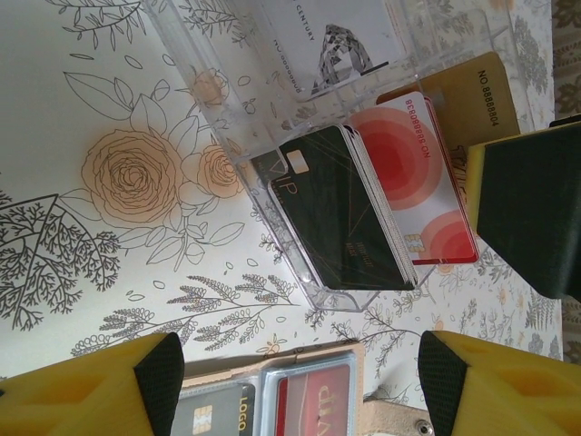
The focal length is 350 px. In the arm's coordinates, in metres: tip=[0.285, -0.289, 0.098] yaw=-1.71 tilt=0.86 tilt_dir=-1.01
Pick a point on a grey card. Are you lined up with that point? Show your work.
Grey card: at (219, 413)
Spot straight below the gripper: (176, 306)
Offset right in the image ~ 0.016 m
Offset up in the image ~ -0.049 m
Image right, in the arm's axes = (cos(yaw), sin(yaw)) = (cos(-1.71), sin(-1.71)) = (-0.139, -0.990)
Image up, in the arm's axes = (-sin(yaw), cos(yaw)) = (0.990, -0.139)
Move = offset right * image right + offset up * image up = 0.016 * (-0.139, -0.990) + (-0.049) * (0.990, -0.139) = (-0.051, -0.009) m
New position = tip + move = (0.285, -0.289) + (-0.051, -0.009) = (0.234, -0.298) m
Distance to move = sqrt((-0.051)**2 + (-0.009)**2) = 0.052 m
Lined up (within 0.02 m)? 0.052 >= 0.02, so no
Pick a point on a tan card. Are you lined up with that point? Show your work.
Tan card: at (481, 91)
Spot straight below the gripper: (176, 306)
Offset right in the image ~ 0.090 m
Offset up in the image ~ 0.088 m
Image right, in the arm's axes = (cos(yaw), sin(yaw)) = (cos(-1.71), sin(-1.71)) = (-0.139, -0.990)
Image up, in the arm's axes = (-sin(yaw), cos(yaw)) = (0.990, -0.139)
Move = offset right * image right + offset up * image up = 0.090 * (-0.139, -0.990) + 0.088 * (0.990, -0.139) = (0.075, -0.101) m
New position = tip + move = (0.285, -0.289) + (0.075, -0.101) = (0.360, -0.390) m
Distance to move = sqrt(0.075**2 + (-0.101)**2) = 0.126 m
Lined up (within 0.02 m)? 0.126 >= 0.02, so no
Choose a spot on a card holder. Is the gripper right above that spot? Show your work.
Card holder: at (273, 403)
Spot straight below the gripper: (176, 306)
Offset right in the image ~ 0.047 m
Offset up in the image ~ -0.054 m
Image right, in the arm's axes = (cos(yaw), sin(yaw)) = (cos(-1.71), sin(-1.71)) = (-0.139, -0.990)
Image up, in the arm's axes = (-sin(yaw), cos(yaw)) = (0.990, -0.139)
Move = offset right * image right + offset up * image up = 0.047 * (-0.139, -0.990) + (-0.054) * (0.990, -0.139) = (-0.060, -0.039) m
New position = tip + move = (0.285, -0.289) + (-0.060, -0.039) = (0.225, -0.328) m
Distance to move = sqrt((-0.060)**2 + (-0.039)**2) = 0.072 m
Lined up (within 0.02 m)? 0.072 >= 0.02, so no
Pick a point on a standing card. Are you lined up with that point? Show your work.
Standing card: at (336, 219)
Spot straight below the gripper: (176, 306)
Offset right in the image ~ 0.064 m
Offset up in the image ~ 0.038 m
Image right, in the arm's axes = (cos(yaw), sin(yaw)) = (cos(-1.71), sin(-1.71)) = (-0.139, -0.990)
Image up, in the arm's axes = (-sin(yaw), cos(yaw)) = (0.990, -0.139)
Move = offset right * image right + offset up * image up = 0.064 * (-0.139, -0.990) + 0.038 * (0.990, -0.139) = (0.029, -0.069) m
New position = tip + move = (0.285, -0.289) + (0.029, -0.069) = (0.314, -0.358) m
Distance to move = sqrt(0.029**2 + (-0.069)**2) = 0.075 m
Lined up (within 0.02 m)? 0.075 >= 0.02, so no
